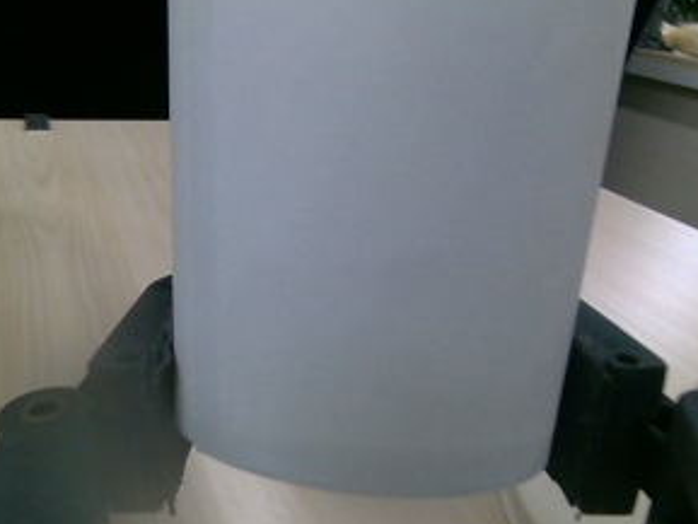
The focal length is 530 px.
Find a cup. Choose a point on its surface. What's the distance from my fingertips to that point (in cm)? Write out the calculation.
Where the fingertips would meet: pixel (344, 317), depth ≈ 11.2 cm
Cup: pixel (373, 230), depth ≈ 5.8 cm
Ahead = object depth − fingertip depth = 5.8 − 11.2 = -5.4 cm
Right of the fingertips ≈ -0.1 cm
Down from the fingertips ≈ -1.4 cm
Distance = √(ahead² + right² + down²) = √((-5.4)² + (-0.1)² + (-1.4)²) = 5.6 cm
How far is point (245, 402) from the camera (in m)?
0.07
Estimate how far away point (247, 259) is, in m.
0.06
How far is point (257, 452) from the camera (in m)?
0.07
